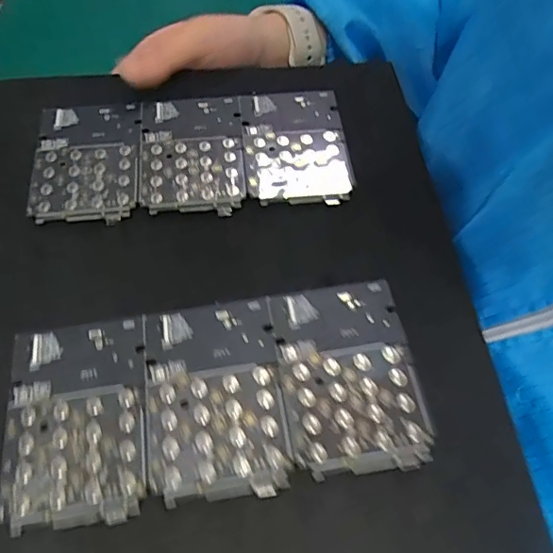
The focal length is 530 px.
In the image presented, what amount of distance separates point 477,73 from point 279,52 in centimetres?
12.7

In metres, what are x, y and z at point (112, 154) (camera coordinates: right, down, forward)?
(-0.087, -0.065, 0.281)

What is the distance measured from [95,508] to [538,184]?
229mm

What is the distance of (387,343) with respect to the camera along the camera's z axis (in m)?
0.23

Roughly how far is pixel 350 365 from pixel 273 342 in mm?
34

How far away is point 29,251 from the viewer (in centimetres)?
25.8

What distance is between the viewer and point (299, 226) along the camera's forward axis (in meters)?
0.28

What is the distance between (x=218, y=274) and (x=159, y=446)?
0.329 ft

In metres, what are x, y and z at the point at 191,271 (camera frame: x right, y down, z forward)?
(-0.044, -0.003, 0.273)

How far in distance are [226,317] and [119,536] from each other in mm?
94

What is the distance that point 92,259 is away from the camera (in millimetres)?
259

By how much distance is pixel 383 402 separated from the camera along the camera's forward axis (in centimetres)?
21.5

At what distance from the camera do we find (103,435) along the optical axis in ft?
0.68

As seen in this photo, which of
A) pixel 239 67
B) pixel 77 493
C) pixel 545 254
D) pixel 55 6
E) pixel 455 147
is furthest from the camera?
pixel 55 6

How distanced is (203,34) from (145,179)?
99 millimetres

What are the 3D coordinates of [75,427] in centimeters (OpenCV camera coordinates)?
(-8.0, 6.0, 21.0)

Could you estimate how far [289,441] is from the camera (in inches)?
8.13

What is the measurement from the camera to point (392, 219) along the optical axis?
0.948ft

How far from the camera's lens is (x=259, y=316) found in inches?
9.25

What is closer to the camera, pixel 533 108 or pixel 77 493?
pixel 77 493

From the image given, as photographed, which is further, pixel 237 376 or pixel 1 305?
pixel 1 305

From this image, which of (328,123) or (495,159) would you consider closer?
(495,159)

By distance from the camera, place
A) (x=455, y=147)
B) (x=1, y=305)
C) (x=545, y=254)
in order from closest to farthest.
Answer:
(x=545, y=254) < (x=1, y=305) < (x=455, y=147)
